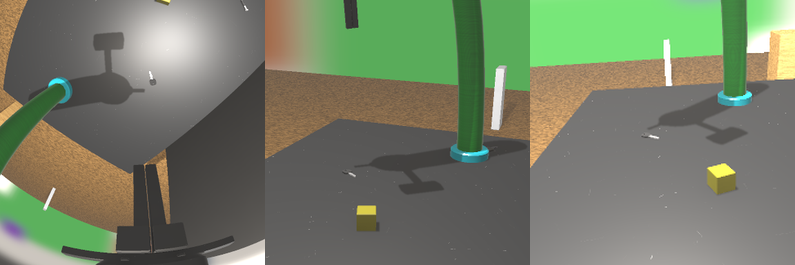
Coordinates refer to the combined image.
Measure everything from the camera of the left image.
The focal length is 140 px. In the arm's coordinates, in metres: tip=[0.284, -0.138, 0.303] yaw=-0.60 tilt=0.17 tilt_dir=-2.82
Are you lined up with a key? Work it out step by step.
Key: pixel (152, 80)
Where the gripper would land: (147, 82)
Error right in the image ~ 0.012 m
Error up in the image ~ 0.007 m
Image right, in the arm's axes = (cos(yaw), sin(yaw)) = (cos(-0.60), sin(-0.60)) = (0.825, -0.565)
Image up, in the arm's axes = (-sin(yaw), cos(yaw)) = (0.565, 0.825)
Move = error right * image right + error up * image up = 0.012 * (0.825, -0.565) + 0.007 * (0.565, 0.825) = (0.014, -0.001) m
New position = tip + move = (0.284, -0.138) + (0.014, -0.001) = (0.298, -0.139) m
Distance to move = sqrt(0.014**2 + (-0.001)**2) = 0.014 m
Lined up (within 0.02 m)? 0.014 < 0.02, so yes
